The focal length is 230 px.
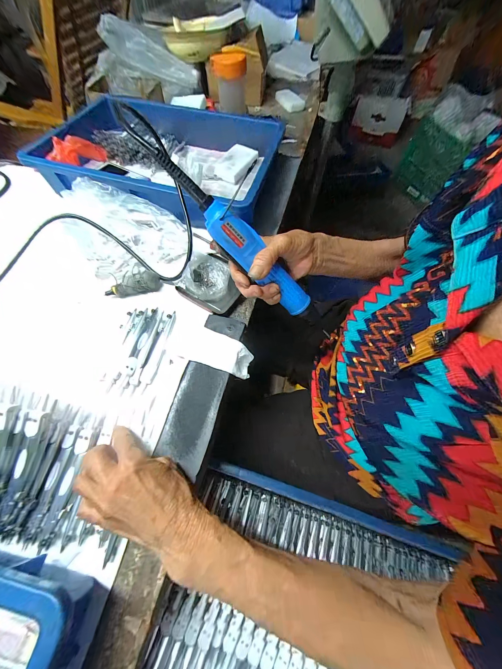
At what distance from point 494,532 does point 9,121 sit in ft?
7.017

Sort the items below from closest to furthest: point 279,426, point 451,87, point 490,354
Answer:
point 490,354
point 279,426
point 451,87

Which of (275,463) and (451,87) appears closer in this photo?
(275,463)

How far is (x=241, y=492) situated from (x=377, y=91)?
2.643 m

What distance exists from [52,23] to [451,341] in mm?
1705

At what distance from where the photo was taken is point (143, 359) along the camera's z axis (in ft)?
1.017

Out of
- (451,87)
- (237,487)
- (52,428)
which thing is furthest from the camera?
(451,87)

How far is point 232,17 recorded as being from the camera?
2.065 ft

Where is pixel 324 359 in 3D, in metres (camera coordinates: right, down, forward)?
(0.128, 0.043, 0.406)

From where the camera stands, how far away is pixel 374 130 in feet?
5.737

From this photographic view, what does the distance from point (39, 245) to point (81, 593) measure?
0.456m

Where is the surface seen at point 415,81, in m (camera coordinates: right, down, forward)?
(1.174, -1.806, 1.676)

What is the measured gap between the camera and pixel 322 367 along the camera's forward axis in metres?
0.402

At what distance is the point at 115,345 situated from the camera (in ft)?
1.092

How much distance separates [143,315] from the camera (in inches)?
13.67

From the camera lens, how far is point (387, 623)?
0.164m

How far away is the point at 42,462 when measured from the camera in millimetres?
244

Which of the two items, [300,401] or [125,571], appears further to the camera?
[300,401]

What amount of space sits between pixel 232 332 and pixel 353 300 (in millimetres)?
291

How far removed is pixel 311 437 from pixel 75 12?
1.969 m

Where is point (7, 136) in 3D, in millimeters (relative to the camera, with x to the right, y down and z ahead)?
(-907, -735, 874)

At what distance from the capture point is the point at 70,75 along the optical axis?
1.158 meters
